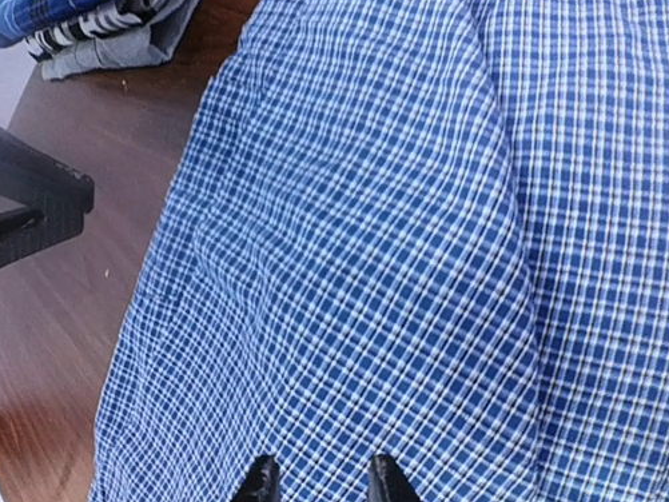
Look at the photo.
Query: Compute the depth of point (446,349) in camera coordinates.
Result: about 137 mm
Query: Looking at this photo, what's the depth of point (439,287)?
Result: about 140 mm
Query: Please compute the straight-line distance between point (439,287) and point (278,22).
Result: about 157 mm
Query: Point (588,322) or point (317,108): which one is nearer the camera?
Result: point (588,322)
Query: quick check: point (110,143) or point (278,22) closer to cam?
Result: point (278,22)
